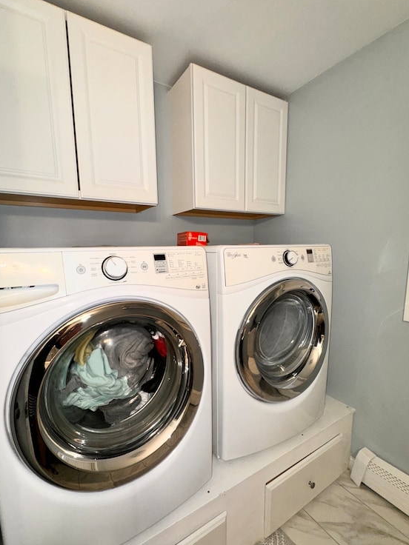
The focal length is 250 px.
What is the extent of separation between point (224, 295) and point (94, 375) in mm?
532

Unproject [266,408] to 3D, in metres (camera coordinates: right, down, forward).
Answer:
(0.27, 0.61, 1.10)

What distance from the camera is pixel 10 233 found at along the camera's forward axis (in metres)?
1.29

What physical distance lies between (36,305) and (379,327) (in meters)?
1.57

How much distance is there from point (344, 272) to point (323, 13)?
123 centimetres

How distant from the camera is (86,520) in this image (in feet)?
2.29

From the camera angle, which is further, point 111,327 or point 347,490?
point 347,490

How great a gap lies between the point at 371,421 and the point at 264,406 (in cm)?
76

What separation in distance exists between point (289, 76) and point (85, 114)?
1238 mm

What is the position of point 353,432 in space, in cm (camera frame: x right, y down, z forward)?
(88, 95, 146)

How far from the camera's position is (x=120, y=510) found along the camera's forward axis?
75 centimetres

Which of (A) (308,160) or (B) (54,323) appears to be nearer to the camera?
(B) (54,323)

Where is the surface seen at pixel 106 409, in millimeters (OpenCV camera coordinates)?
(-348, 485, 849)

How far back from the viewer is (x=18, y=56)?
3.24 ft

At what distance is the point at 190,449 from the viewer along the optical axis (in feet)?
2.91

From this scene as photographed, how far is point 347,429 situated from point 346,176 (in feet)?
4.75

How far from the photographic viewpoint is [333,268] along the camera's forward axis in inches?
62.8

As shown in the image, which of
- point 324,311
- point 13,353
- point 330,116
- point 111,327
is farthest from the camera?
point 330,116

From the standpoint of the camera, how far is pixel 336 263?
156 cm

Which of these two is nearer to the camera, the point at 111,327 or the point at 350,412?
the point at 111,327

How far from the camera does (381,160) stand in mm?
1345

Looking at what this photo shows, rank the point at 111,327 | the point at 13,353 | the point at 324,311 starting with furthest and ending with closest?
the point at 324,311, the point at 111,327, the point at 13,353

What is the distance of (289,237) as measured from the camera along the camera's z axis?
6.07 ft
